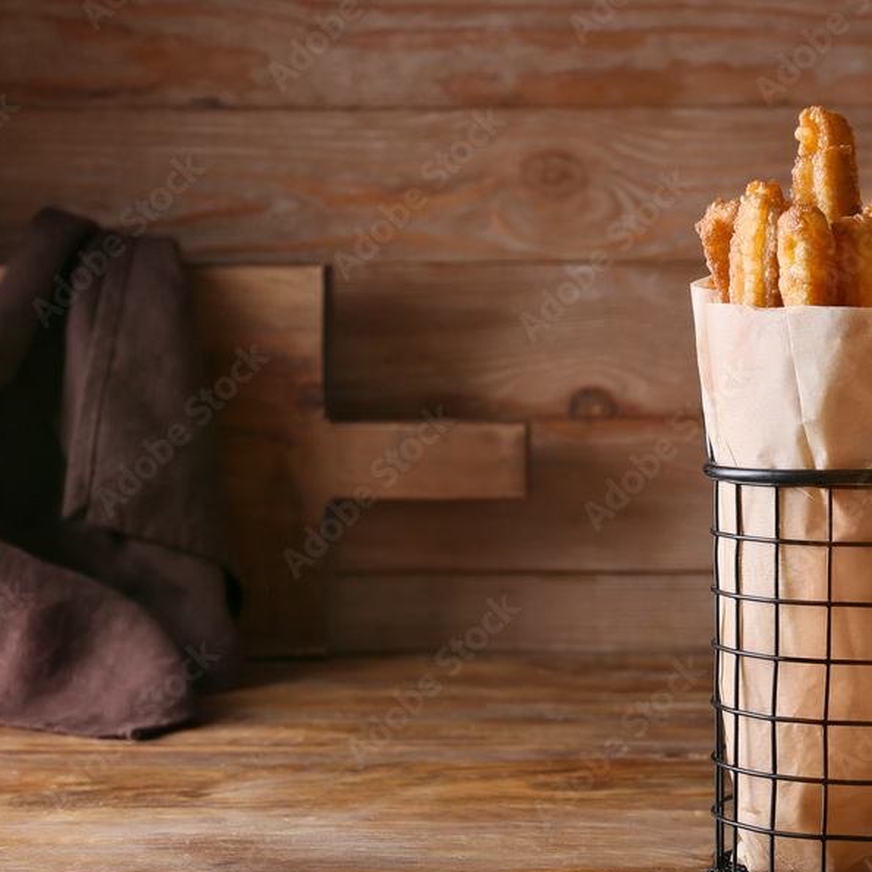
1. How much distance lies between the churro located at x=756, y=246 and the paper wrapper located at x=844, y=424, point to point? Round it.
Close to 0.06 m.
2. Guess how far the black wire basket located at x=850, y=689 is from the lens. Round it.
I'd estimate 0.61 m.
